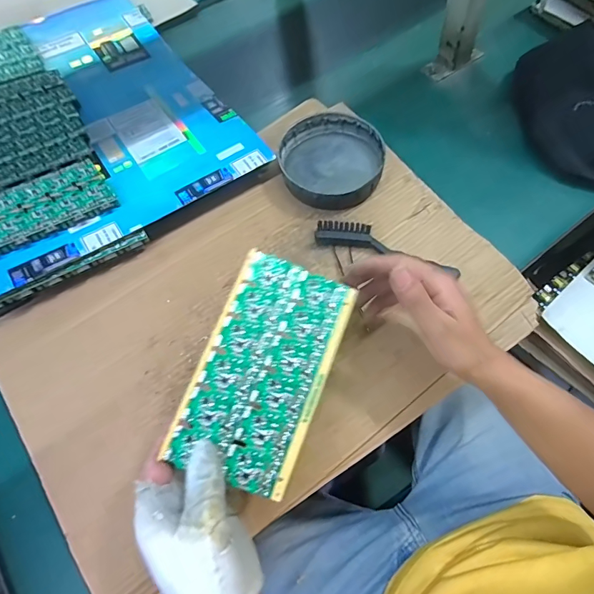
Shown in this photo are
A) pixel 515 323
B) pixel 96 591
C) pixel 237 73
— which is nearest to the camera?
pixel 96 591

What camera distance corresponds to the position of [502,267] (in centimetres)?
44.3

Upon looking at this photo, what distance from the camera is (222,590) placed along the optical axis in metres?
0.259

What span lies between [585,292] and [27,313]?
0.843m

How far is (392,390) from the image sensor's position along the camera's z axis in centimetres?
40.2

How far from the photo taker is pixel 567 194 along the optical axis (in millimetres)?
483

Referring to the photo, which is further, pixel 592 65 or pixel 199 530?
pixel 592 65

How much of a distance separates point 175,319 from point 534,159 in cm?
50.4

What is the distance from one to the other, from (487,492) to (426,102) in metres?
0.537

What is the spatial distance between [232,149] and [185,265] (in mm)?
159

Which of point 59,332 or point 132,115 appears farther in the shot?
point 132,115

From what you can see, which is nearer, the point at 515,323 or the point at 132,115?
the point at 515,323

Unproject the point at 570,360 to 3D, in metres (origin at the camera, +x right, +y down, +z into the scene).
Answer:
(0.472, 0.109, 0.644)

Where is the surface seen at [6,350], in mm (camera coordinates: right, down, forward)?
(-307, 58, 459)

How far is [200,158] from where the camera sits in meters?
0.515

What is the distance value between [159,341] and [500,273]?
39.2cm

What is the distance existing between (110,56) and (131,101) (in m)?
0.129

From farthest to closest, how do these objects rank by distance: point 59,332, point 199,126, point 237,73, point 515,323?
point 237,73, point 199,126, point 59,332, point 515,323

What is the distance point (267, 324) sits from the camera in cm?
33.0

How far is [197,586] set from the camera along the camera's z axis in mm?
261

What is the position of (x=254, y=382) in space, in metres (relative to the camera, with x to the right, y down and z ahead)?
(-0.032, 0.068, 0.318)

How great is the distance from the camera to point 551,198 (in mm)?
483

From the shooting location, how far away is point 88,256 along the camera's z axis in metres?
0.463
